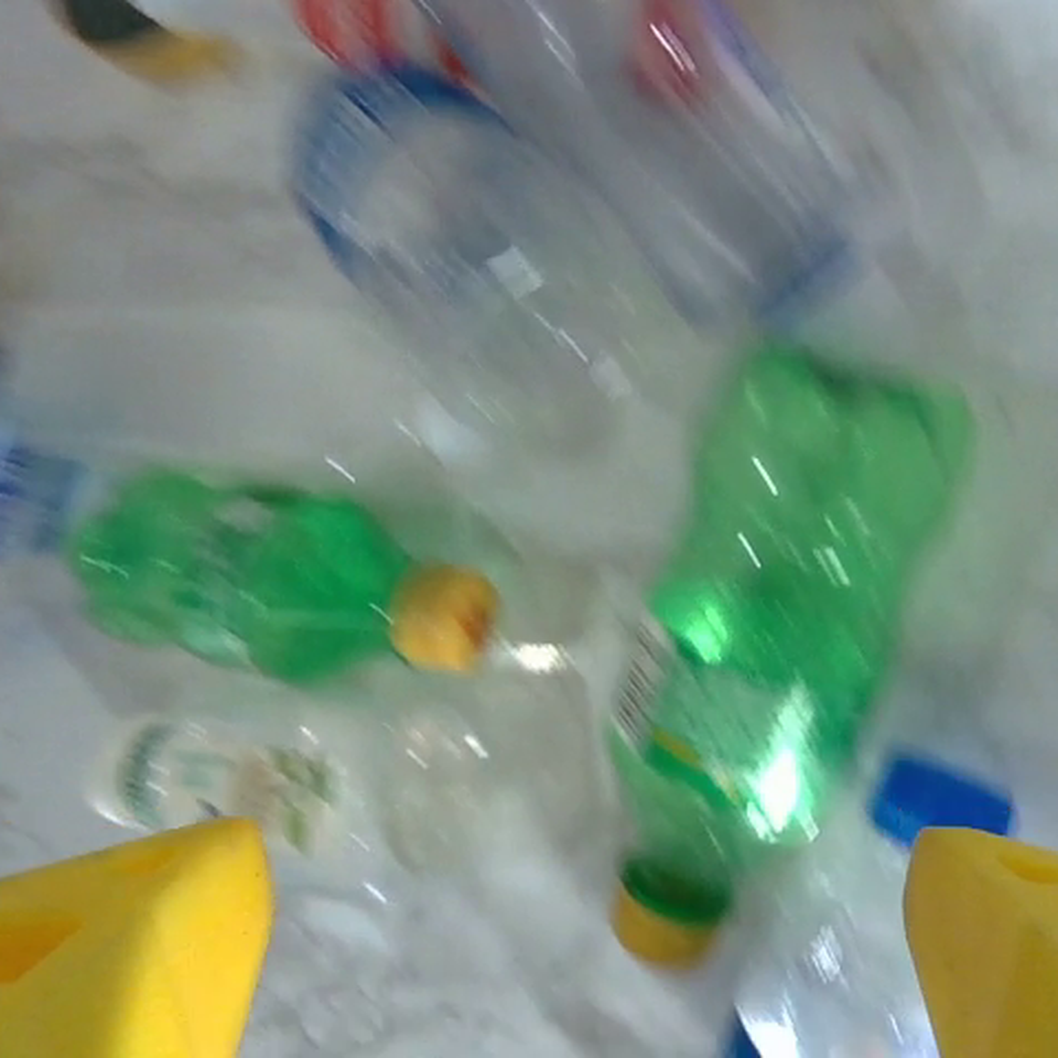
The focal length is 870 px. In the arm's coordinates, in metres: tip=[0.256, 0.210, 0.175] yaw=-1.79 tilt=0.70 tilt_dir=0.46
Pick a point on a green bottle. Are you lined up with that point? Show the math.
Green bottle: at (827, 463)
Where the gripper would land if lowered vertically: (829, 744)
Error right in the picture ≈ 0.004 m
Error up in the picture ≈ 0.059 m
Picture right, in the arm's axes = (cos(yaw), sin(yaw)) = (cos(-1.79), sin(-1.79)) = (-0.217, -0.976)
Picture up, in the arm's axes = (-sin(yaw), cos(yaw)) = (0.976, -0.217)
Move = error right * picture right + error up * picture up = 0.004 * (-0.217, -0.976) + 0.059 * (0.976, -0.217) = (0.057, -0.017) m
Goal = tip + move = (0.256, 0.210) + (0.057, -0.017) = (0.313, 0.193) m
Length of the move = sqrt(0.057^2 + (-0.017)^2) = 0.059 m
Lined up (within 0.02 m)? 0.059 >= 0.02, so no
